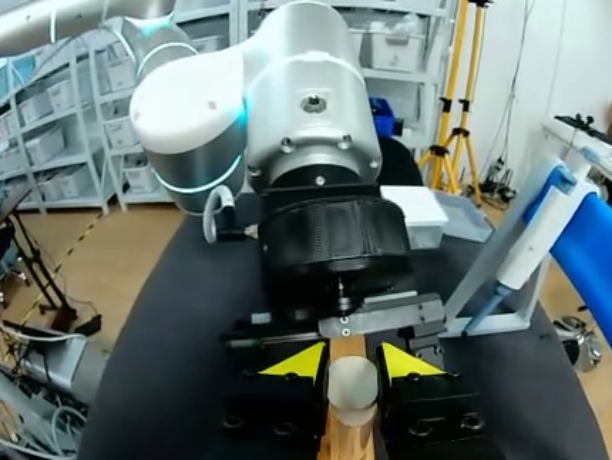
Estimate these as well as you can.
Which has more distance from the camera: the spot at pixel column 128, row 423 or the spot at pixel column 296, row 150?
the spot at pixel column 128, row 423
Tell me how far into the scene the spot at pixel column 517, row 163 sits, measured from the camera. A rough figure will do.
2.18 metres
Based on this photo, what's the distance between the spot at pixel column 517, row 163 and the spot at pixel column 500, row 201? A rough figure will do.
0.47 metres
The spot at pixel column 500, row 201 vs the spot at pixel column 271, row 268: is the first one nearer the camera?
no
what is distance between the spot at pixel column 271, row 268 and the spot at pixel column 571, row 420
A rough figure will do.
0.43 metres
depth from camera for the spot at pixel column 571, row 420
A rough figure will do.
0.21 metres
Estimate how far the spot at pixel column 199, row 455 lies from the spot at pixel column 296, row 150 in the physical scene. A rough figure will do.
0.33 metres
